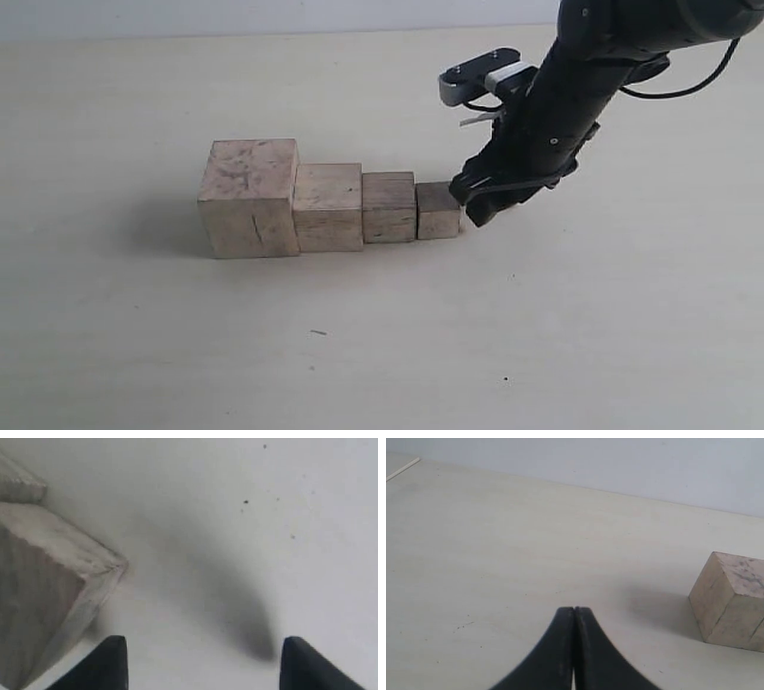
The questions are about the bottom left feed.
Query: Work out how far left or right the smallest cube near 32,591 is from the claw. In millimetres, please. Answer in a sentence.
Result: The arm's lateral step to align the jaws with the smallest cube near 32,591 is 45mm to the left.
